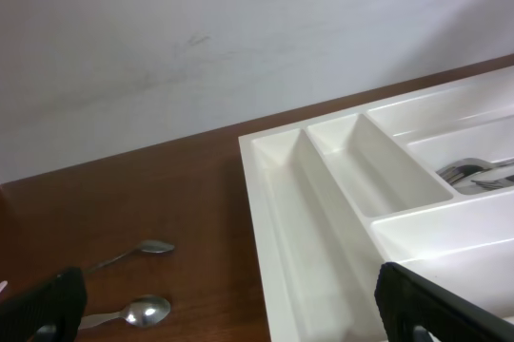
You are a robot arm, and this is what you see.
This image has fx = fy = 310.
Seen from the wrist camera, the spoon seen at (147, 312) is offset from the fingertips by eight centimetres to the left.
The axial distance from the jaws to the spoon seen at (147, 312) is twelve centimetres.
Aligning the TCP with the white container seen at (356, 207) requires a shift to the right.
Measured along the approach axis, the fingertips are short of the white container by sixteen centimetres.
